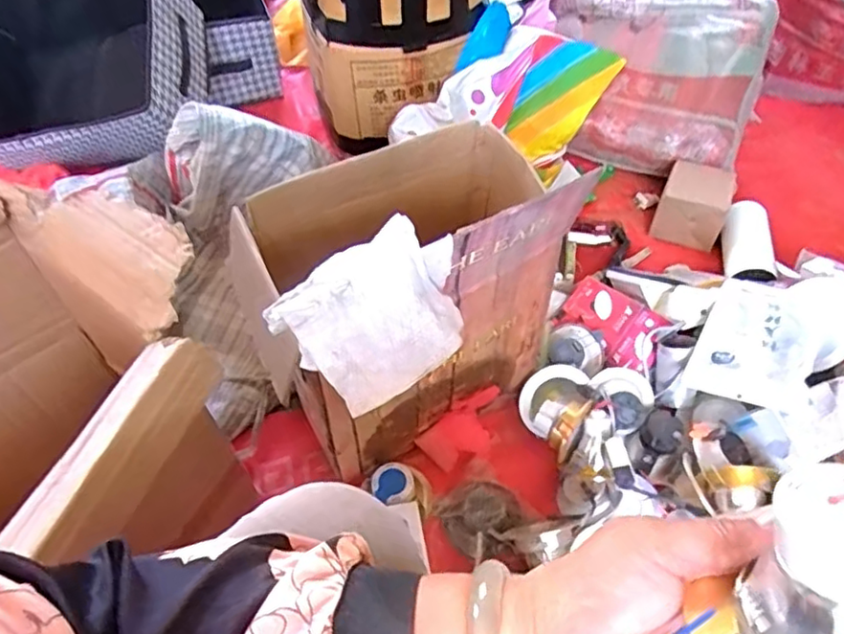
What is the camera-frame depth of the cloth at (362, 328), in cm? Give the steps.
Edge pixels: (298, 366), (452, 253)
Real span parallel to the image plane: about 15.2 cm
Span in the image = sqrt((452 - 298)^2 + (366 - 253)^2) = 191 px
Focal length: about 630 px
Depth = focal length * real span / span in the image = 630 * 15.2 / 191 = 50.1 cm
